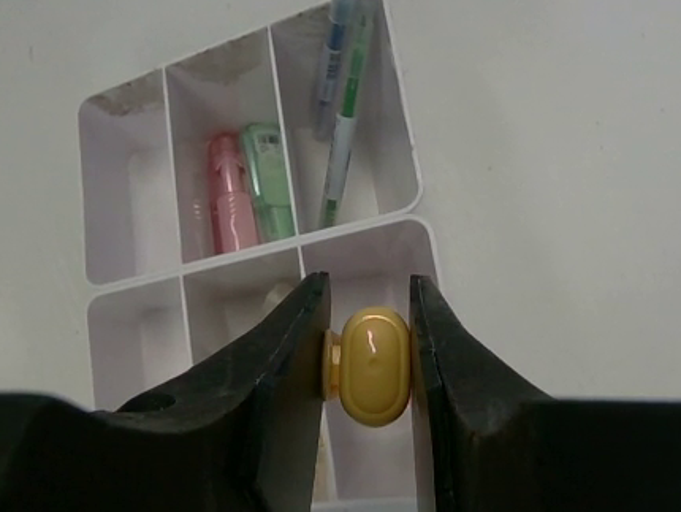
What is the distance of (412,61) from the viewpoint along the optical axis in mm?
379

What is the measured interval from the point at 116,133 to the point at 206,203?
5.9cm

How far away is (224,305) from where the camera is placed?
32.5cm

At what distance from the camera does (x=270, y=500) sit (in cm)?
8.6

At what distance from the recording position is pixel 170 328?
1.134ft

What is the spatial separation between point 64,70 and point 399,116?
244 millimetres

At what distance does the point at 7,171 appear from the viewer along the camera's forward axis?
36.7 centimetres

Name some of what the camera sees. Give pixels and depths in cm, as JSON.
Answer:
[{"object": "orange-yellow marker", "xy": [377, 365], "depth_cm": 11.8}, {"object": "green marker", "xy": [266, 181], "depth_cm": 34.2}, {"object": "pink marker", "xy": [225, 194], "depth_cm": 34.6}]

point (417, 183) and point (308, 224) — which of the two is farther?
point (308, 224)

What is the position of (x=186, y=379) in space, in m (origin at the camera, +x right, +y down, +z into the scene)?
(-0.021, 0.017, 0.087)

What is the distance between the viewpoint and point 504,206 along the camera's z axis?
1.185 ft

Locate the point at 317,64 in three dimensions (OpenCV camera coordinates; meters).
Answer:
(-0.011, -0.090, 0.289)

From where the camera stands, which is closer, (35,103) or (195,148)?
(195,148)

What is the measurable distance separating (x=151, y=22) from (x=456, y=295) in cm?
24.9

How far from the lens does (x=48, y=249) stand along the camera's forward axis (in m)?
0.36

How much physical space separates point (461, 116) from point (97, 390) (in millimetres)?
246

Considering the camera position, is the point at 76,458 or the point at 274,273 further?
the point at 274,273

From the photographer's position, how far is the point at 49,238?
0.36 meters
